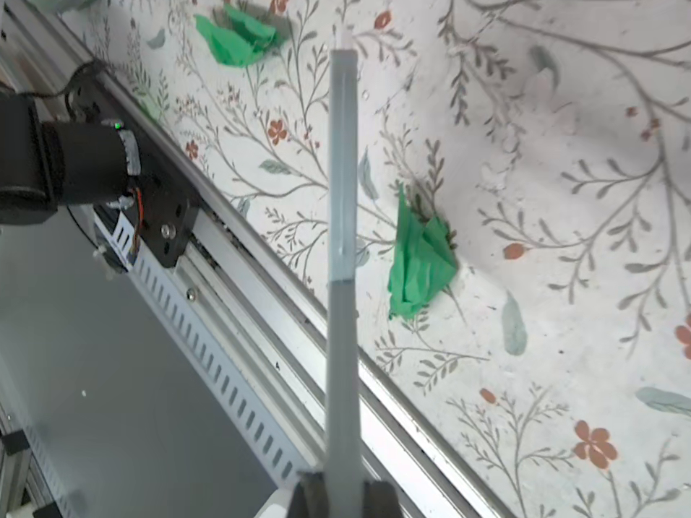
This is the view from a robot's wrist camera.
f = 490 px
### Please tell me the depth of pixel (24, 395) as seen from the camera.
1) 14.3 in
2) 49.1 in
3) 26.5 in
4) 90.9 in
3

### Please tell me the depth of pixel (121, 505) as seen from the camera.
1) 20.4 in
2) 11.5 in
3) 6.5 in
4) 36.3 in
1

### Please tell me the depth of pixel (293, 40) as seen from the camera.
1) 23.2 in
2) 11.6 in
2

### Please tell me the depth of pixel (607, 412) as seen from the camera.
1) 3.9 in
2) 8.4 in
2

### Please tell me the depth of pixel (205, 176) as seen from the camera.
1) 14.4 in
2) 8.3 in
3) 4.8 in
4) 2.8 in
1

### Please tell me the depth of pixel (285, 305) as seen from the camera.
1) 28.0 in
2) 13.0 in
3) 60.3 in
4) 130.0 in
2

